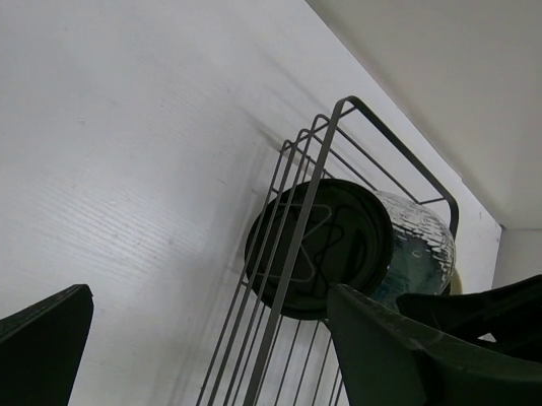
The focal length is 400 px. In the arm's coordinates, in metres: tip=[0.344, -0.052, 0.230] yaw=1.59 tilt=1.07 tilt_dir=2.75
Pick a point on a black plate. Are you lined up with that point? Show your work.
Black plate: at (321, 249)
Spot straight below the gripper: (61, 279)
Error right in the picture ≈ 0.222 m
Error up in the picture ≈ 0.025 m
Picture right, in the arm's axes = (cos(yaw), sin(yaw)) = (cos(1.59), sin(1.59)) = (-0.019, 1.000)
Picture up, in the arm's axes = (-sin(yaw), cos(yaw)) = (-1.000, -0.019)
Move = error right · picture right + error up · picture up = 0.222 · (-0.019, 1.000) + 0.025 · (-1.000, -0.019) = (-0.029, 0.222) m
Goal = tip + move = (0.344, -0.052) + (-0.029, 0.222) = (0.315, 0.170) m
Distance to move = √((-0.029)² + 0.222²) = 0.224 m
Lined up (within 0.02 m)? 0.224 ≥ 0.02, so no
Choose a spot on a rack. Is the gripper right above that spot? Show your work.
Rack: at (274, 317)
Spot straight below the gripper: (61, 279)
Error right in the picture ≈ 0.139 m
Error up in the picture ≈ -0.032 m
Picture right, in the arm's axes = (cos(yaw), sin(yaw)) = (cos(1.59), sin(1.59)) = (-0.019, 1.000)
Picture up, in the arm's axes = (-sin(yaw), cos(yaw)) = (-1.000, -0.019)
Move = error right · picture right + error up · picture up = 0.139 · (-0.019, 1.000) + (-0.032) · (-1.000, -0.019) = (0.029, 0.140) m
Goal = tip + move = (0.344, -0.052) + (0.029, 0.140) = (0.373, 0.088) m
Distance to move = √(0.029² + 0.140²) = 0.143 m
Lined up (within 0.02 m)? 0.143 ≥ 0.02, so no
